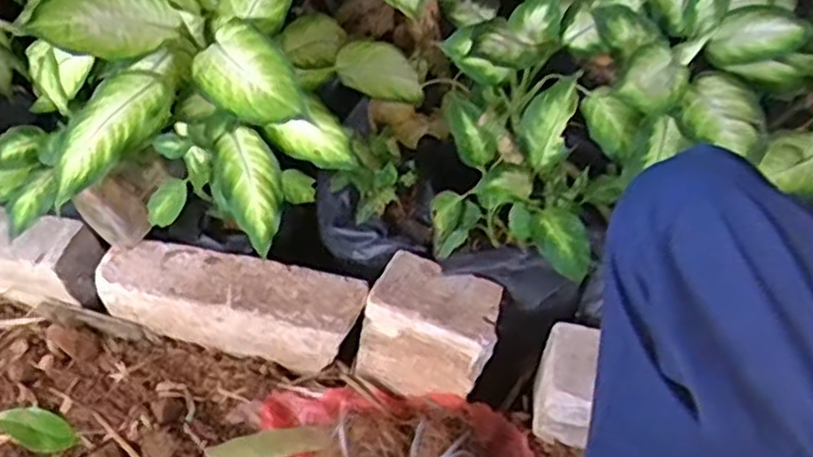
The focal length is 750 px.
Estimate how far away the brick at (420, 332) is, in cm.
85.9
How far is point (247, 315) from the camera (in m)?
0.858
